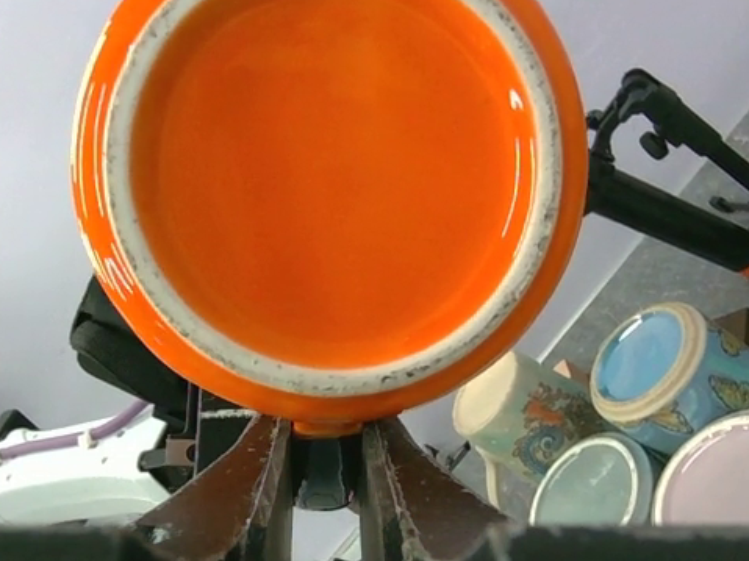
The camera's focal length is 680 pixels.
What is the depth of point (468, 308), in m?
0.11
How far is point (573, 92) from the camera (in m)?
0.10
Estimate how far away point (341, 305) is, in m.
0.11
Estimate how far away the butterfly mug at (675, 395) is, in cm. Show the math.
Real size ≈ 8.1 cm
Endpoints: (641, 443), (724, 330)
Size in the image = √((724 − 641)² + (443 − 330)²) = 140 px
Depth = focal length × real size / size in the image = 680 × 8.1 / 140 = 39.3 cm
